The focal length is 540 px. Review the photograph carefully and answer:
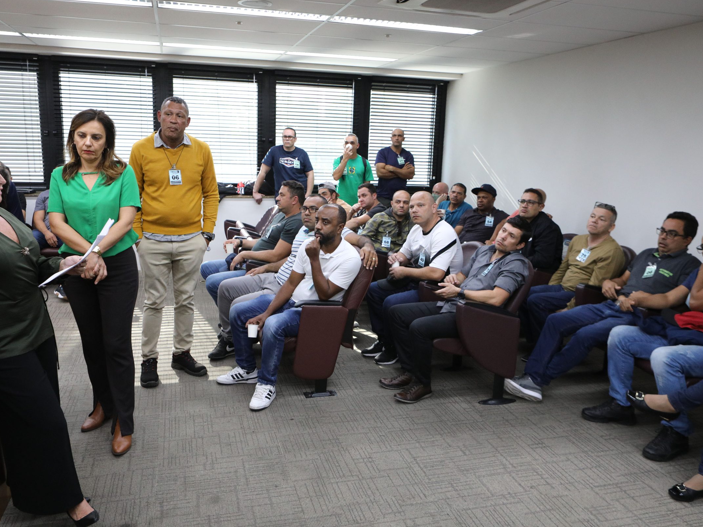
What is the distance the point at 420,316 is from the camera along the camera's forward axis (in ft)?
11.5

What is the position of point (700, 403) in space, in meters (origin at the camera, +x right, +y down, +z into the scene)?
(1.66, 0.66, 2.57)

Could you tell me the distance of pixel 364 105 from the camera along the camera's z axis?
7.72 meters

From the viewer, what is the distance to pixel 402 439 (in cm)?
291

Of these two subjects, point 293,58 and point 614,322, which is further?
point 293,58

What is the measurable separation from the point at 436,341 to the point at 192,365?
5.41ft

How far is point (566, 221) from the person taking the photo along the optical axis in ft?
18.5

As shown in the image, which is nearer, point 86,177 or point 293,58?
point 86,177

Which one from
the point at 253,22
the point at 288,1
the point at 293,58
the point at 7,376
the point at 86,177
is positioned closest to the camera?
the point at 7,376

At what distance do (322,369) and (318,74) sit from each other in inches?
210

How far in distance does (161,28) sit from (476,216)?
11.8ft

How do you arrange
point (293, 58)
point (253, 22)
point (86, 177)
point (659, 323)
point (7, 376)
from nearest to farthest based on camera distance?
point (7, 376) < point (86, 177) < point (659, 323) < point (253, 22) < point (293, 58)

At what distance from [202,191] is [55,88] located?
15.3 feet

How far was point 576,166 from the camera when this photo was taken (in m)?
5.46

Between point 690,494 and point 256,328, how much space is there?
92.5 inches

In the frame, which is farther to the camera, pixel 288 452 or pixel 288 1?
pixel 288 1

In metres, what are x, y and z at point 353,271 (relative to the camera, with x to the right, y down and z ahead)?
(0.01, 0.05, 3.27)

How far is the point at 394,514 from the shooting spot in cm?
229

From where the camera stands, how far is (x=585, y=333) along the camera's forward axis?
131 inches

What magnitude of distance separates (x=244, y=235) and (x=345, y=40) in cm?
223

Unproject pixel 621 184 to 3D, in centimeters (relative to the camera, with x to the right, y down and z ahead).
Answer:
(246, -72, 494)

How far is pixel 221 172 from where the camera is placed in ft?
24.5

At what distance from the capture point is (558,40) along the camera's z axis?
5.00 m
